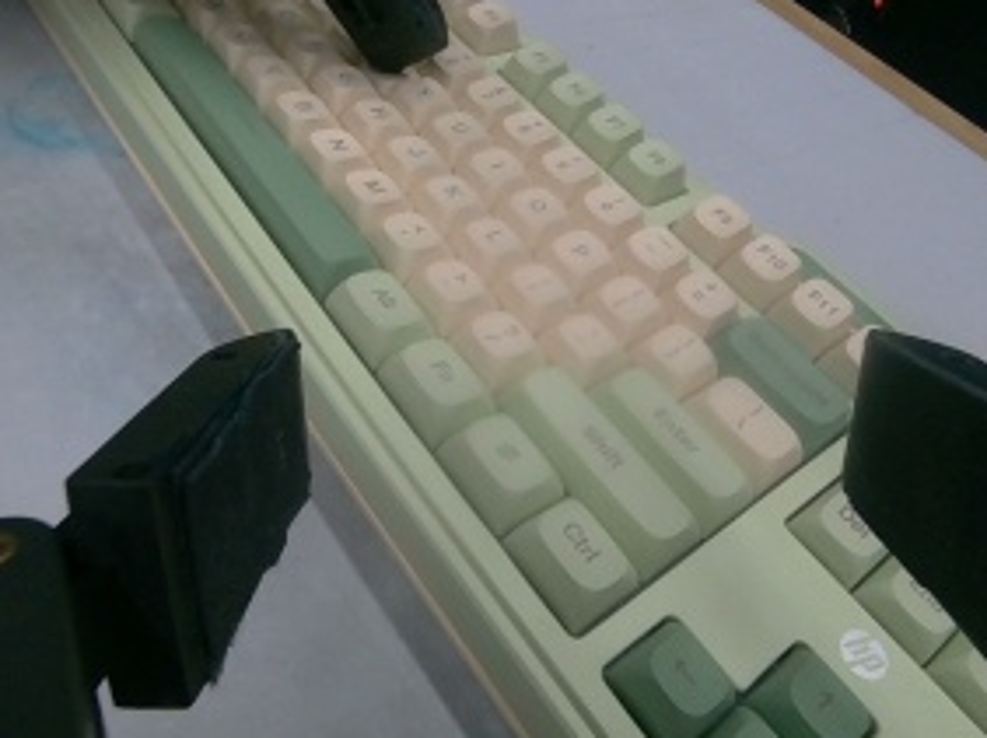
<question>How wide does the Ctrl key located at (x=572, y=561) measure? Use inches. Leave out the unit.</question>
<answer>0.7</answer>
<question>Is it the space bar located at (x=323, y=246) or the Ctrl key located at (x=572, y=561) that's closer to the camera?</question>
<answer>Ctrl key</answer>
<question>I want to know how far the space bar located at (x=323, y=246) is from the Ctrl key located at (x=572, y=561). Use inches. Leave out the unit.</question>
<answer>3.7</answer>
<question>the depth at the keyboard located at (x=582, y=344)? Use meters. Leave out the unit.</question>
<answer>0.179</answer>
